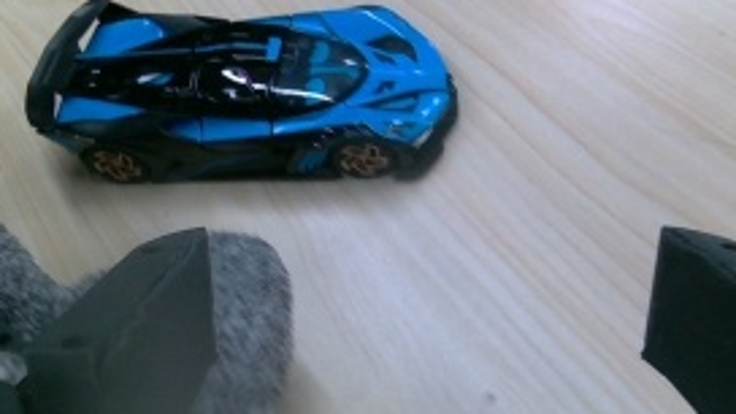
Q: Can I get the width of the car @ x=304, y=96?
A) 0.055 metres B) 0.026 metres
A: A) 0.055 metres
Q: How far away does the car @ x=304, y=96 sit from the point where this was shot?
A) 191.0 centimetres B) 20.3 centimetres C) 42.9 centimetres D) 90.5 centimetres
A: B) 20.3 centimetres
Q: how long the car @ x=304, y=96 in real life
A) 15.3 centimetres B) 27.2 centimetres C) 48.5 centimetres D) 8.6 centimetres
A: A) 15.3 centimetres
